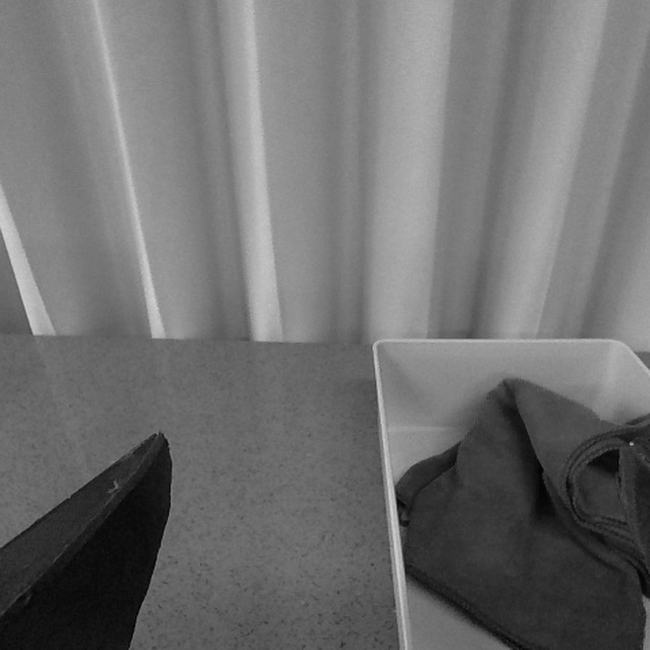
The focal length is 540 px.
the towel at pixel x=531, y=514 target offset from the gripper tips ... right: 13.6 centimeters; down: 25.6 centimeters; forward: 21.0 centimeters
